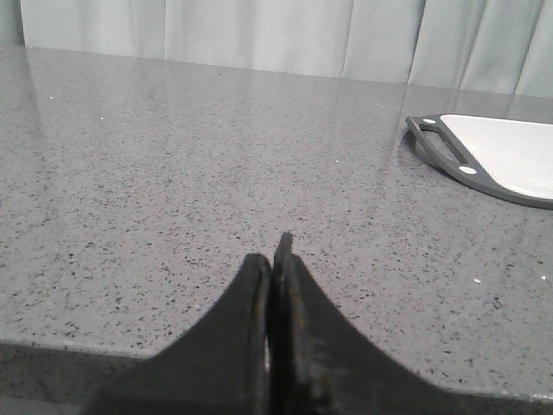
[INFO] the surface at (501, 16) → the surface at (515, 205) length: 0.490 m
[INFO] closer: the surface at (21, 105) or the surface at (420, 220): the surface at (420, 220)
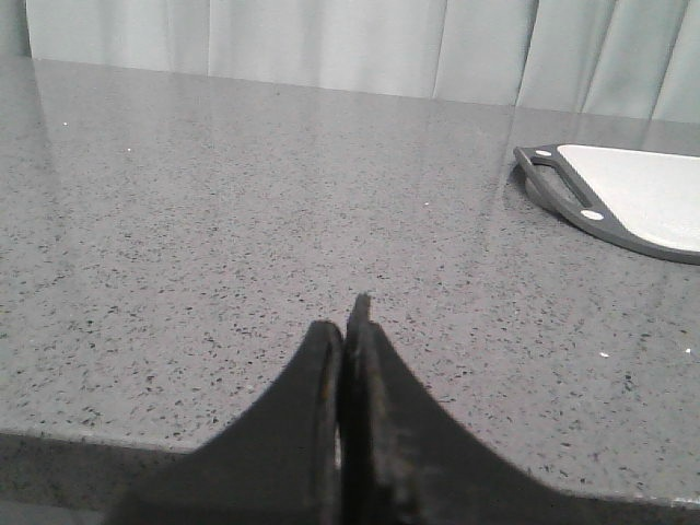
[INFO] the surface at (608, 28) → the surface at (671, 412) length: 0.627 m
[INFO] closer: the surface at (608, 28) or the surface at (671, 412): the surface at (671, 412)
